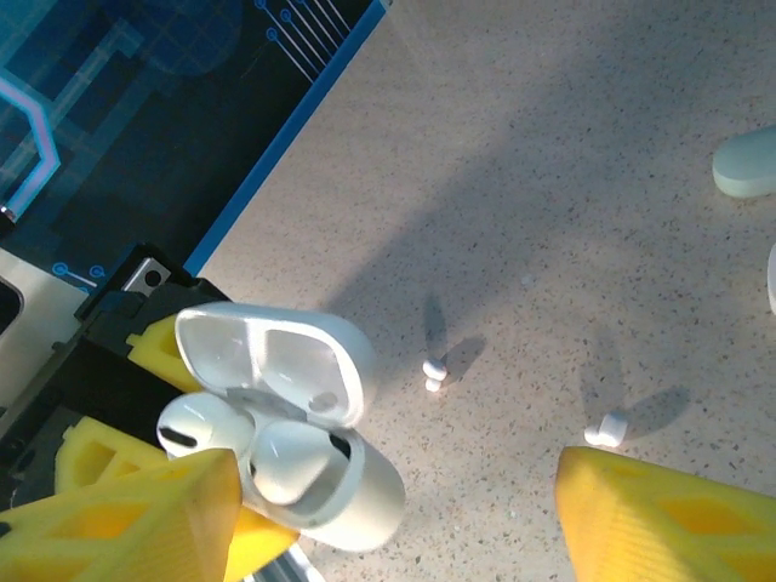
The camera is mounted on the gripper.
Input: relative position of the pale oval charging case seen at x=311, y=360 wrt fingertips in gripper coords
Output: Looks like 0.7 in to the left, 0.8 in up and 0.4 in forward.
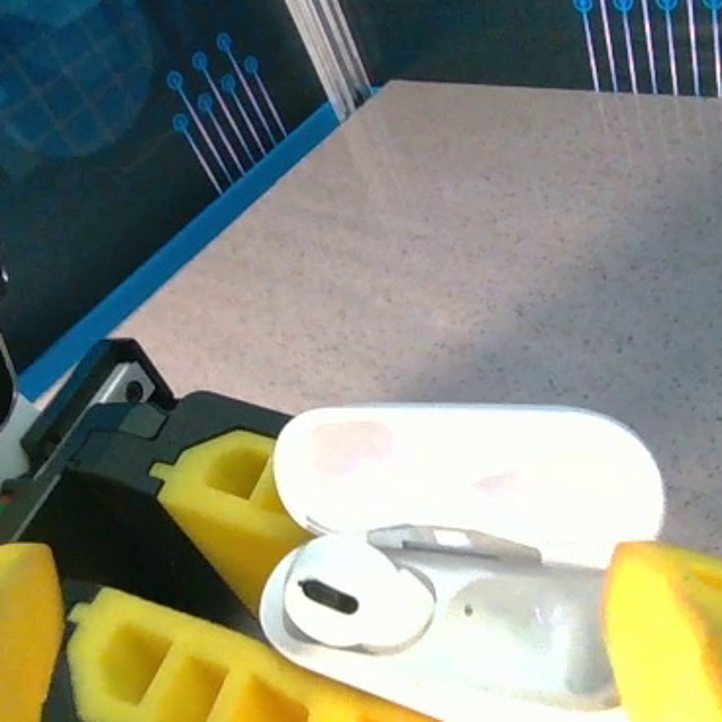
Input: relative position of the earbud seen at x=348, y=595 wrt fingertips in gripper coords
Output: Looks like 0.1 in to the right, 0.6 in down and 0.5 in forward.
